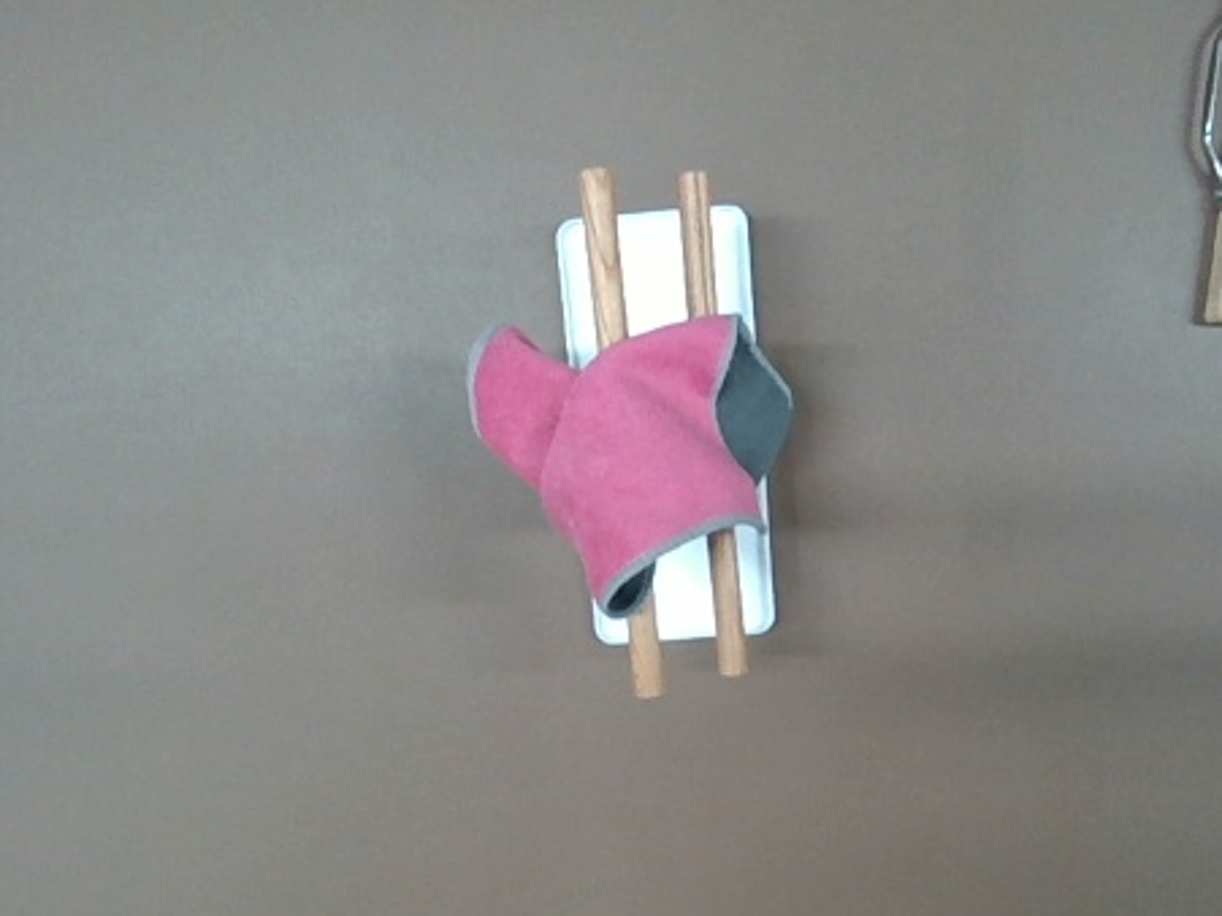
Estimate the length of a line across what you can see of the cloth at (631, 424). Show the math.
Real size ≈ 12.4 cm
Edge pixels: (540, 490), (752, 339)
Size in the image = √((752 − 540)² + (490 − 339)²) = 260 px
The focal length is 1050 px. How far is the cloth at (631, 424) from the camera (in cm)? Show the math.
Distance = focal length × real size / size in the image = 1050 × 12.4 / 260 = 50.1 cm
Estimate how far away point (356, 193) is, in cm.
58.7
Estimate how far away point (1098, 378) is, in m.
0.599
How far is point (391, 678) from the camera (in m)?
0.640
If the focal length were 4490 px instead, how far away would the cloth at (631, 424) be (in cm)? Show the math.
Distance = focal length × real size / size in the image = 4490 × 12.4 / 260 = 214.1 cm
